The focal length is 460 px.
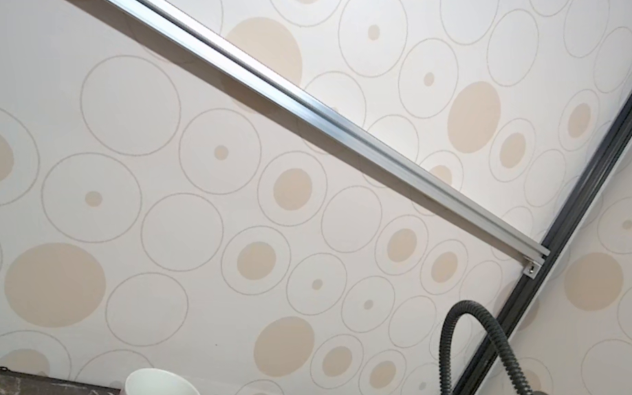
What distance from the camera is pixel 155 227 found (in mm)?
603

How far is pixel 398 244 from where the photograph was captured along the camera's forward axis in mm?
762

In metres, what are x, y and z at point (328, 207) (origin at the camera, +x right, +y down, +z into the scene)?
(0.020, 0.018, 0.691)

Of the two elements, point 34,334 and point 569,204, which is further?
point 569,204

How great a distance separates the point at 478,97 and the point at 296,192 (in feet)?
1.061

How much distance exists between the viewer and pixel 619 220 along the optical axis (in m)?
0.823

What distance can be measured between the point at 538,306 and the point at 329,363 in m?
0.439

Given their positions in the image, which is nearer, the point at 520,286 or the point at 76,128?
the point at 76,128

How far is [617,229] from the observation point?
0.820m

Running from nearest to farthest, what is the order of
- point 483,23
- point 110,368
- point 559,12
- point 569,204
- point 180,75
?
point 180,75 → point 110,368 → point 483,23 → point 559,12 → point 569,204

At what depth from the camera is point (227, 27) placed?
1.841ft

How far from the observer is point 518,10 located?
712 mm

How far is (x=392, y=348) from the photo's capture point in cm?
82.8

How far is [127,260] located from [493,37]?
601 mm

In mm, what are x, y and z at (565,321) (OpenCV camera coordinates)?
(474, 220, 829)

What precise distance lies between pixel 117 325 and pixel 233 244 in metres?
0.181

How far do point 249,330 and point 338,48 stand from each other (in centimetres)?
40.0

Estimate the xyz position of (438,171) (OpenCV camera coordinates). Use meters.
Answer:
(0.200, -0.036, 0.745)

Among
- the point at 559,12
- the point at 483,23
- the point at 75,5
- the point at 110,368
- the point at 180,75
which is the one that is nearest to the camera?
the point at 75,5

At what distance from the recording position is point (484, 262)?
2.790ft

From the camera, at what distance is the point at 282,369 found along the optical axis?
0.743 m

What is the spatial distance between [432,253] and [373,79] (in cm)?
30.9

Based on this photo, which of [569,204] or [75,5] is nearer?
[75,5]
